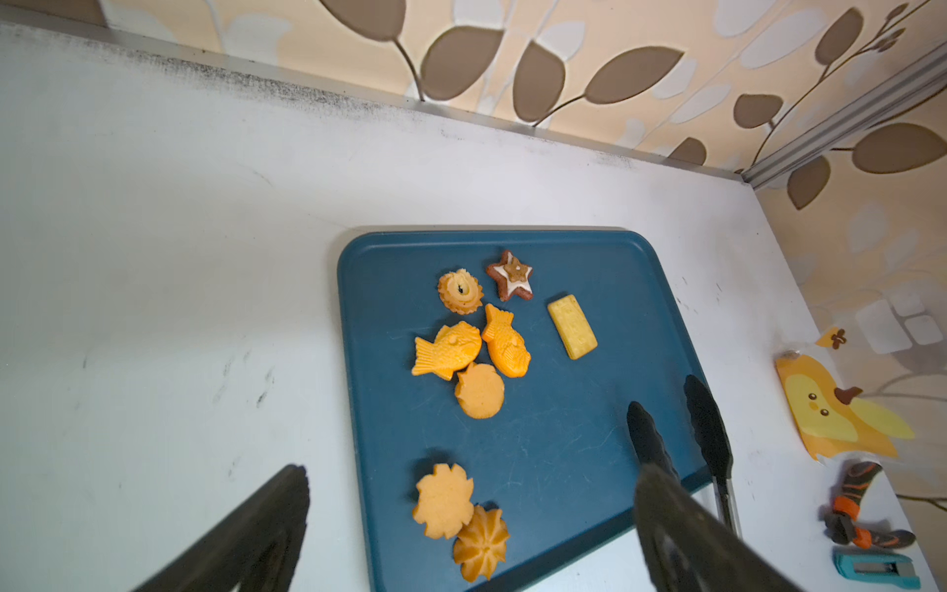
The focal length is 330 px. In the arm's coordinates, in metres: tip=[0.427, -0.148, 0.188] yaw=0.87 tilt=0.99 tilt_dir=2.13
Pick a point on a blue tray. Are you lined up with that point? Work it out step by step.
Blue tray: pixel (563, 435)
Spot straight below the gripper: (375, 472)
Error right in the image ~ 0.158 m
Error up in the image ~ 0.026 m
Image right, in the arm's axes = (cos(yaw), sin(yaw)) = (cos(0.87), sin(0.87)) = (0.645, 0.764)
Image up, in the arm's axes = (-sin(yaw), cos(yaw)) = (-0.764, 0.645)
Move = error right * image right + error up * image up = 0.158 * (0.645, 0.764) + 0.026 * (-0.764, 0.645) = (0.082, 0.137) m
Goal = tip + move = (0.427, -0.148) + (0.082, 0.137) = (0.509, -0.011) m
Distance to move = sqrt(0.082**2 + 0.137**2) = 0.160 m
Lined up (within 0.02 m)? 0.160 >= 0.02, so no
